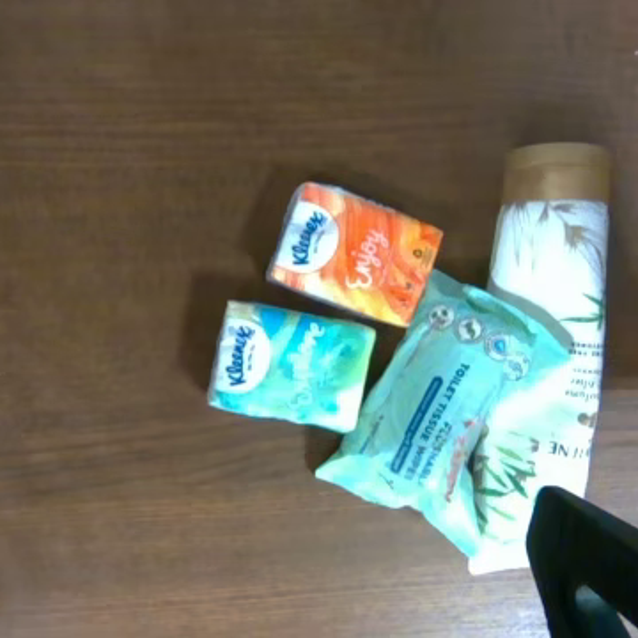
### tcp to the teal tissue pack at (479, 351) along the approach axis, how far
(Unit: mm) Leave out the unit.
168

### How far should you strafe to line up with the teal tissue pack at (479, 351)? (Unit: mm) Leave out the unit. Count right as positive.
109

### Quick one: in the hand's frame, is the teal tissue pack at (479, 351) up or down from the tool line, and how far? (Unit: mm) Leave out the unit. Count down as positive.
61

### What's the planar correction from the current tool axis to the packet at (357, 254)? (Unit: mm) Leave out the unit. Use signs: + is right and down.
[53, 23]

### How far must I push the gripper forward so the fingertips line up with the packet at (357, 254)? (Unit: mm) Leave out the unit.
198

